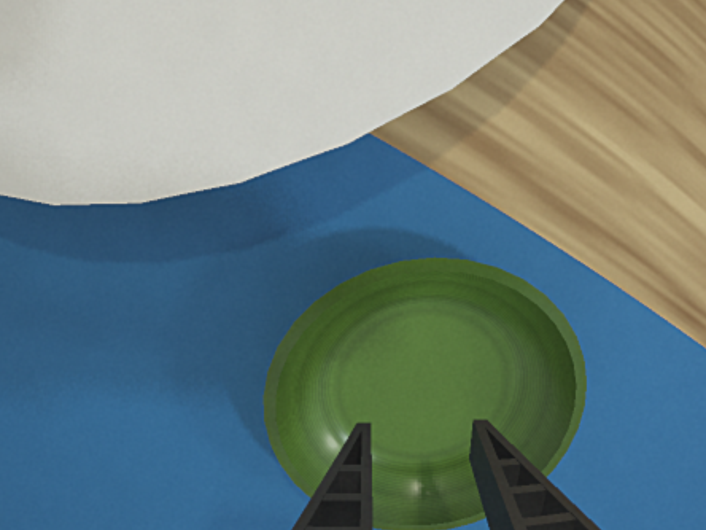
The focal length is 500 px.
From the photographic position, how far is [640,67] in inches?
4.28

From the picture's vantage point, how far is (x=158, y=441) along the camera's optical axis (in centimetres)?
14.4

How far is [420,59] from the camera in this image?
0.09 meters

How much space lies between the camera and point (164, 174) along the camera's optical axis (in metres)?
0.10

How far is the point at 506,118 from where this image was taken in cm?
11.4

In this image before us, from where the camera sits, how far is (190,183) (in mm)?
100

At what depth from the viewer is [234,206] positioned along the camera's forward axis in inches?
4.83

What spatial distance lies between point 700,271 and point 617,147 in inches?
1.90

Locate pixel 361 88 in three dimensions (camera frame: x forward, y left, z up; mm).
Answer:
(95, -1, 35)

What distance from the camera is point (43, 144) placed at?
0.10 metres

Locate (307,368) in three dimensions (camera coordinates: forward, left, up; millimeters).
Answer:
(124, 11, -26)

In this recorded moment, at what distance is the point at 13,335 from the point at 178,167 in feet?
0.30

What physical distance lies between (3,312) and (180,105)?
95mm

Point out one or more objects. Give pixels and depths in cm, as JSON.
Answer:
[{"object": "bowl", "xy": [425, 384], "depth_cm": 13.1}]

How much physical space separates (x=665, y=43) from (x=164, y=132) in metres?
0.13
